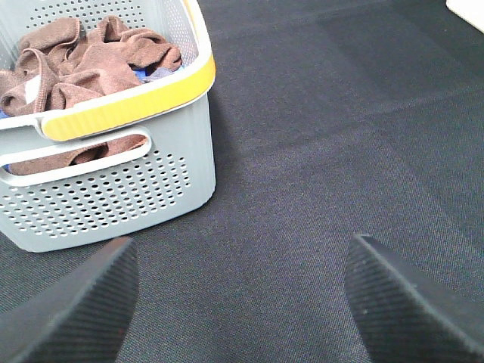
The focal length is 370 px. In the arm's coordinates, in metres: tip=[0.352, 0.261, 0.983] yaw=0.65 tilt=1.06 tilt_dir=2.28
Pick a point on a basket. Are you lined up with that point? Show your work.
Basket: at (128, 197)
Spot straight below the gripper: below the picture
Offset right in the picture ≈ -0.121 m
Offset up in the picture ≈ 0.153 m
Picture right, in the arm's axes = (cos(yaw), sin(yaw)) = (cos(0.65), sin(0.65)) = (0.796, 0.605)
Picture up, in the arm's axes = (-sin(yaw), cos(yaw)) = (-0.605, 0.796)
Move = offset right × picture right + offset up × picture up = -0.121 × (0.796, 0.605) + 0.153 × (-0.605, 0.796) = (-0.189, 0.049) m
New position = tip + move = (0.352, 0.261) + (-0.189, 0.049) = (0.163, 0.310) m
Length of the move = √((-0.189)² + 0.049²) = 0.195 m
Lined up (within 0.02 m)? 0.195 ≥ 0.02, so no
